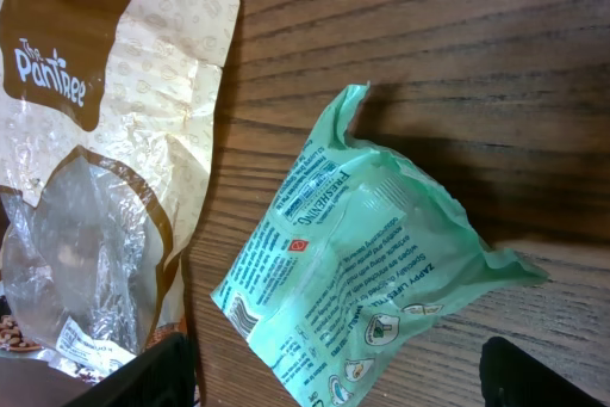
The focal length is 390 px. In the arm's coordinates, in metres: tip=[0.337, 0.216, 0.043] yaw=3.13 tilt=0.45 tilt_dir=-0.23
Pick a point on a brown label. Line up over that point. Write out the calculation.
Brown label: at (56, 34)
Spot straight below the gripper: (371, 321)
Error right in the picture ≈ -0.142 m
Error up in the picture ≈ 0.080 m
Picture right, in the arm's axes = (cos(yaw), sin(yaw)) = (cos(3.13), sin(3.13)) = (-1.000, 0.012)
Picture up, in the arm's axes = (-sin(yaw), cos(yaw)) = (-0.012, -1.000)
Move = error right × picture right + error up × picture up = -0.142 × (-1.000, 0.012) + 0.080 × (-0.012, -1.000) = (0.141, -0.082) m
Goal = tip + move = (0.337, 0.216) + (0.141, -0.082) = (0.478, 0.134) m
Distance to move = √(0.141² + (-0.082)²) = 0.163 m
Lined up before the move (within 0.02 m)? 0.163 ≥ 0.02, so no
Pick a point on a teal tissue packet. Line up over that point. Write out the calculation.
Teal tissue packet: at (366, 260)
Spot straight below the gripper: (371, 321)
Error right in the picture ≈ -0.003 m
Error up in the picture ≈ 0.017 m
Picture right, in the arm's axes = (cos(yaw), sin(yaw)) = (cos(3.13), sin(3.13)) = (-1.000, 0.012)
Picture up, in the arm's axes = (-sin(yaw), cos(yaw)) = (-0.012, -1.000)
Move = error right × picture right + error up × picture up = -0.003 × (-1.000, 0.012) + 0.017 × (-0.012, -1.000) = (0.003, -0.017) m
Goal = tip + move = (0.337, 0.216) + (0.003, -0.017) = (0.340, 0.199) m
Distance to move = √(0.003² + (-0.017)²) = 0.017 m
Lined up before the move (within 0.02 m)? 0.017 < 0.02, so yes
